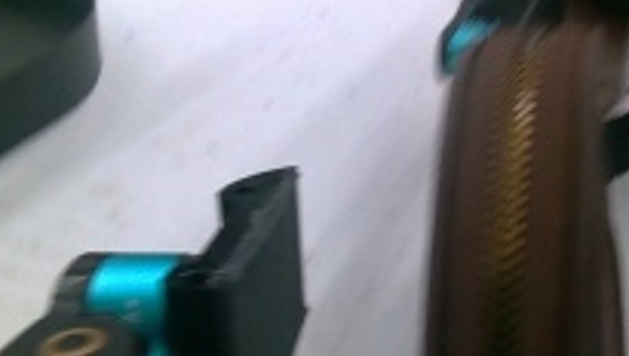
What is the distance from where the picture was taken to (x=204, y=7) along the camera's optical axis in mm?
373

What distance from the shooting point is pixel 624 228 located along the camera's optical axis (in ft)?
0.841

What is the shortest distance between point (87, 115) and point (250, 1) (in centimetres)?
13.9

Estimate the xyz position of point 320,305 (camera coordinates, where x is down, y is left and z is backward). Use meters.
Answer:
(0.040, -0.003, -0.211)

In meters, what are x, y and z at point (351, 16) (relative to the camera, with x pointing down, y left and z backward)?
(-0.092, -0.023, -0.386)

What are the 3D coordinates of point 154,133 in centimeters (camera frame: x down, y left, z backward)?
(-1.7, 6.1, -27.7)

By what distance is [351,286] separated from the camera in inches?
8.60

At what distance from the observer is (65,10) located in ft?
1.058

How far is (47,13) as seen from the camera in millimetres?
329

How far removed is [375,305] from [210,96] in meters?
0.134

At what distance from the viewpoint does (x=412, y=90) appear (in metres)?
0.327

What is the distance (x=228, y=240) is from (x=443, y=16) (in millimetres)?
343

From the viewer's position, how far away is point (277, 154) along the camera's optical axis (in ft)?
0.897

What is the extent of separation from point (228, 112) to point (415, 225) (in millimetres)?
99

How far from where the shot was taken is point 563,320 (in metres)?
0.092

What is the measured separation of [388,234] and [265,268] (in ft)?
0.507

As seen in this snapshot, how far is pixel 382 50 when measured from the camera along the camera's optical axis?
0.357 metres
